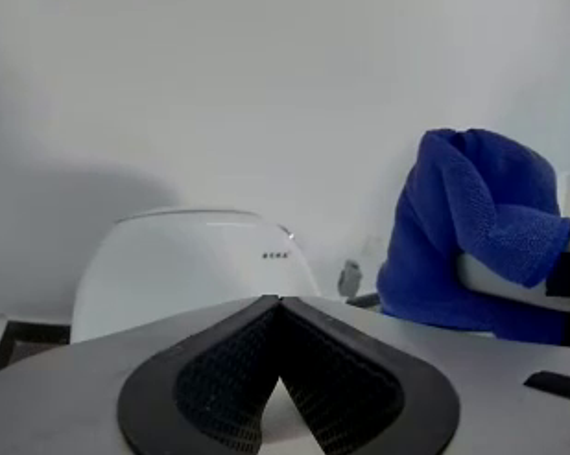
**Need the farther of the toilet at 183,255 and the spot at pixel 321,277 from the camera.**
The spot at pixel 321,277

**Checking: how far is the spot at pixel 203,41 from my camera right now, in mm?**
Roughly 524 millimetres

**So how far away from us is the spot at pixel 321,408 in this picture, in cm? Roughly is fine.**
Roughly 10 centimetres

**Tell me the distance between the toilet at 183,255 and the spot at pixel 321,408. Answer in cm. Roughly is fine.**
Roughly 37 centimetres

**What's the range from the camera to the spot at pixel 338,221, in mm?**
Roughly 974 millimetres

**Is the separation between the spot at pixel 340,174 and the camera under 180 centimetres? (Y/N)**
Y

